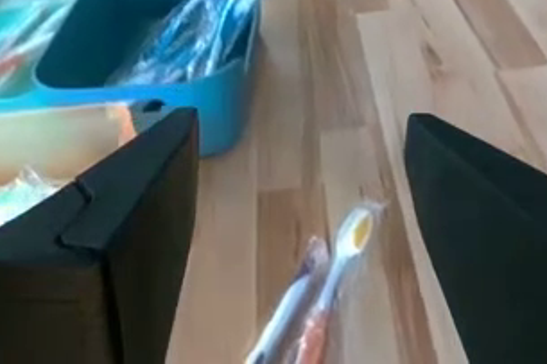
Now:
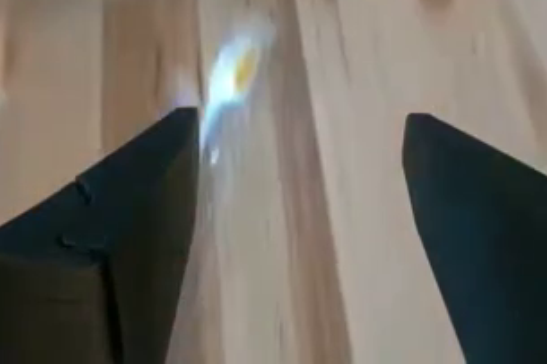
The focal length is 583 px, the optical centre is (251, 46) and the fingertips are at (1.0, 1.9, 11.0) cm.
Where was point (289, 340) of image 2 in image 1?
out of view
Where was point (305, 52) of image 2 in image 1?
[407, 227]
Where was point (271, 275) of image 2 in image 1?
out of view
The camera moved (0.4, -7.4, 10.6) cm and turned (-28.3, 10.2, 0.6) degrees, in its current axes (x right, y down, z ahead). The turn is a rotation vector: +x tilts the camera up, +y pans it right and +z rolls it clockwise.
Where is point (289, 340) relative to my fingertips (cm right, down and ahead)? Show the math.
In image 1: out of view, so can't triangulate
Depth ≈ 20.7 cm
Right of the camera = (x - centre x) · depth / focal length = (289 - 251) · 20.7 / 583 = 1.3 cm
Down from the camera = (y - centre y) · depth / focal length = (340 - 46) · 20.7 / 583 = 10.4 cm
From the fingertips = (right, down, depth) - fingertips = (1.3, 10.4, 20.7) - (1.0, 1.9, 11.0) = (0.3, 8.5, 9.7) cm
Between the fingers? no
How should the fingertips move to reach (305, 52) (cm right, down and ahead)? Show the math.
In image 1: (407, 227)
Lens distortion: small
With the camera's turn undone = (407, 227) rotated by (28.3, -10.2, -0.6) degrees = (296, -71)
Shift in y = -71 - 52 = -123 px
Pixels from centre = -71 - 46 = -117 px
Depth = (focal length · move down - pixels from centre · move ahead) / shift = (583 · (-7.4) - (-117) · 10.6) / (-123) = (-4314.2 - (-1240.2)) / (-123) = -3074 / (-123) = 25.0 cm
Right of the camera = (x - centre x) · depth / focal length = (305 - 251) · 25.0 / 583 = 2.3 cm
Down from the camera = (y - centre y) · depth / focal length = (52 - 46) · 25.0 / 583 = 0.3 cm
From the fingertips = (right, down, depth) - fingertips = (2.3, 0.3, 25.0) - (1.0, 1.9, 11.0) = (1.3, -1.6, 14.0) cm
Between the fingers? no
